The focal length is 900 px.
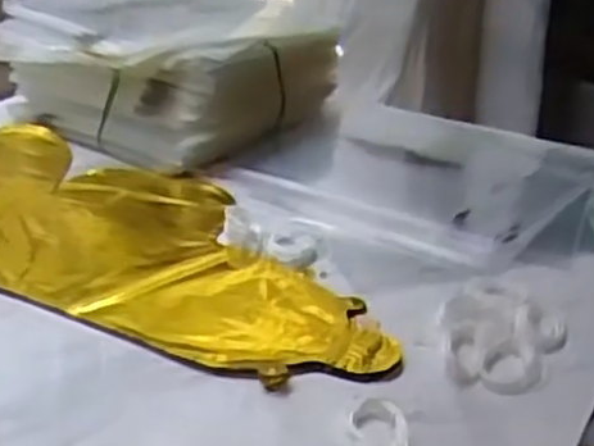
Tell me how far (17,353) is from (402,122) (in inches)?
17.42

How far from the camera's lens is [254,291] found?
1.852 ft

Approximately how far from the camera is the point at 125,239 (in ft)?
2.03

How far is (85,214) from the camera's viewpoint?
0.65m

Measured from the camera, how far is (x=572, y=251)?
624 millimetres

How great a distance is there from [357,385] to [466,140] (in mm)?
357

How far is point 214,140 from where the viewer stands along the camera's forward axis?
717 mm

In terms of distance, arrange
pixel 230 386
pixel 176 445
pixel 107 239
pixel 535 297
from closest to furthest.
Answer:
pixel 176 445 < pixel 230 386 < pixel 535 297 < pixel 107 239

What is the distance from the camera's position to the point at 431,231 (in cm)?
64.3

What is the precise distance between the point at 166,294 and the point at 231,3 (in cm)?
37.1

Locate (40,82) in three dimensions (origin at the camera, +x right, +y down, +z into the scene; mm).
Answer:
(-225, -123, 799)

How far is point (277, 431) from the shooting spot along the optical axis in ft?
1.46

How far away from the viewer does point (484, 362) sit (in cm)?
49.8

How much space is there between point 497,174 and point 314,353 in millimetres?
301

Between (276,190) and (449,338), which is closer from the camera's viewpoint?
(449,338)

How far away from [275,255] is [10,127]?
0.32m

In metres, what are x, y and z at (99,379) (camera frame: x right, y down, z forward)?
(-0.106, 0.084, 0.483)

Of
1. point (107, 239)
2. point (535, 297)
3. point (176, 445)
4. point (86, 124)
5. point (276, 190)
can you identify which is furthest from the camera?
point (86, 124)

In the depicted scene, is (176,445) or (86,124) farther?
(86,124)

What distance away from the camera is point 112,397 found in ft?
1.54

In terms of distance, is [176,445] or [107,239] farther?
[107,239]

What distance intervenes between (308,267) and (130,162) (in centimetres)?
21.4

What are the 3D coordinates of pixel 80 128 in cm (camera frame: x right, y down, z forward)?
(-18.4, -8.0, 77.0)
